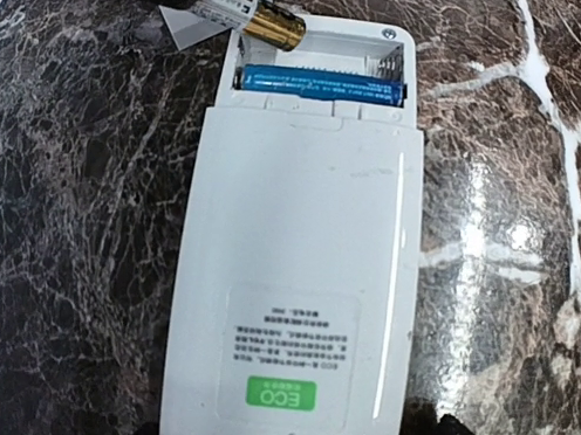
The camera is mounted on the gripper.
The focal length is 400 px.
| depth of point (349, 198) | 89 mm |
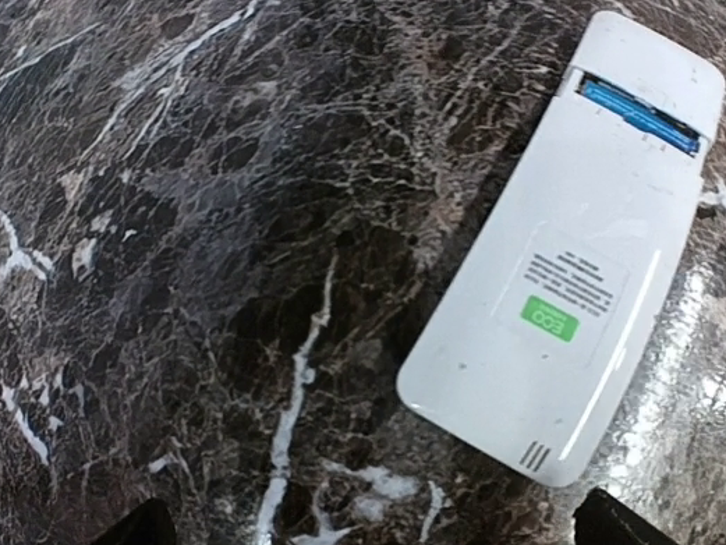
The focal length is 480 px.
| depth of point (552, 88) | 151 mm |
